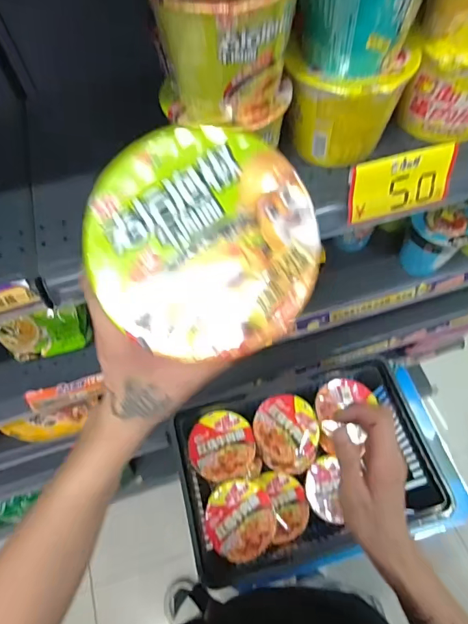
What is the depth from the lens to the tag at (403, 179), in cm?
48.0
